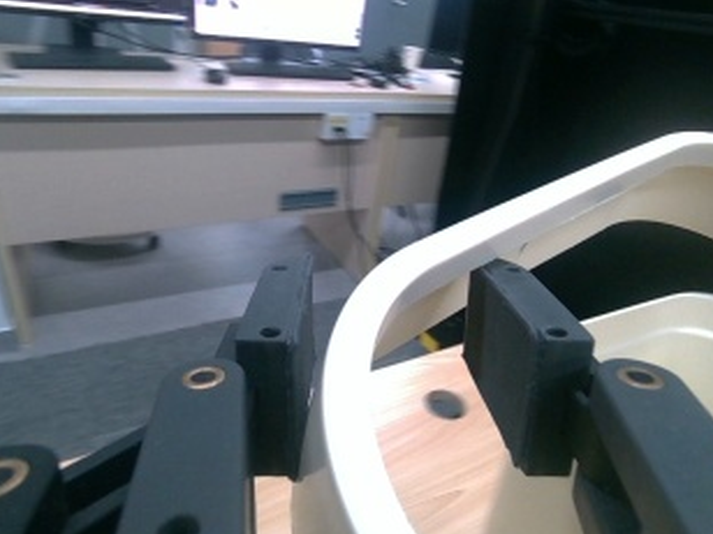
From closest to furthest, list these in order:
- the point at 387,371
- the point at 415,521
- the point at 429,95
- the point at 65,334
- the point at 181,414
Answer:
1. the point at 181,414
2. the point at 415,521
3. the point at 387,371
4. the point at 65,334
5. the point at 429,95

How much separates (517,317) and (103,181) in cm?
146.7

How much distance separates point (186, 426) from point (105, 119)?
4.640 feet

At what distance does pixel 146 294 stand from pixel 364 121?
0.95 meters

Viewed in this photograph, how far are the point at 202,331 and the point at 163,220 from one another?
0.37 meters

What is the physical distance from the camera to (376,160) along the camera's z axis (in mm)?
1733

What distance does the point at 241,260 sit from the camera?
2014mm

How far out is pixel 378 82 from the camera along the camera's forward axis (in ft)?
5.66

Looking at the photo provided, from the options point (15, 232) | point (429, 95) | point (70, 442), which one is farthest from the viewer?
point (429, 95)

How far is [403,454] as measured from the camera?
0.53 meters

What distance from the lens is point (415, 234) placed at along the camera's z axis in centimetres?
232.3

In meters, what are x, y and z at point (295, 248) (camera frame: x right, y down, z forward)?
(-0.266, -0.080, 2.158)

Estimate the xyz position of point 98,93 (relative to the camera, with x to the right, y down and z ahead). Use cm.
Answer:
(-64.8, -43.6, 123.3)

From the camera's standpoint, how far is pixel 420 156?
71.53 inches

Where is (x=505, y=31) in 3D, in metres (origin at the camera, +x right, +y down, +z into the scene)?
(0.409, -0.649, 1.387)

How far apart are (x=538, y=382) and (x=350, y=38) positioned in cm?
198.6

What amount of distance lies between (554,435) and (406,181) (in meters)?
1.81

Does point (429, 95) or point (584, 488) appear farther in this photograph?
point (429, 95)

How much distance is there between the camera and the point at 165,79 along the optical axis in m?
1.40

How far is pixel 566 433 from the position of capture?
7.7 centimetres

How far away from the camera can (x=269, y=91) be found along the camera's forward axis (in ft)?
4.75

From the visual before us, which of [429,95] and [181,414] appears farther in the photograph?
[429,95]

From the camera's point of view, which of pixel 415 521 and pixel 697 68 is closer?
pixel 415 521
